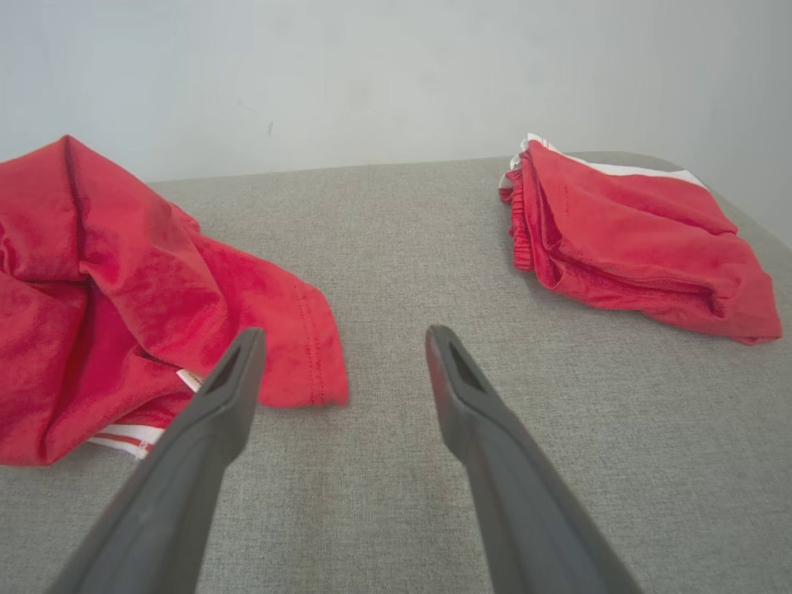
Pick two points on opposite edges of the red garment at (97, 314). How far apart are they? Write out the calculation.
Real span ≈ 14.1 cm
Edge pixels: (62, 139), (120, 425)
Span in pixels = √((120 - 62)² + (425 - 139)²) = 292 px
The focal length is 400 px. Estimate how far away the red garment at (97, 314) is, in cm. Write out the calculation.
Distance from the camera = focal length · real span / span in pixels = 400 · 14.1 / 292 = 19.3 cm
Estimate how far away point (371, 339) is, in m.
0.244
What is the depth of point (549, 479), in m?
0.066
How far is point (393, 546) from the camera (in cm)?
17.3
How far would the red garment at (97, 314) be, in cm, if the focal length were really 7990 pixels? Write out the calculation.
Distance from the camera = focal length · real span / span in pixels = 7990 · 14.1 / 292 = 385.8 cm
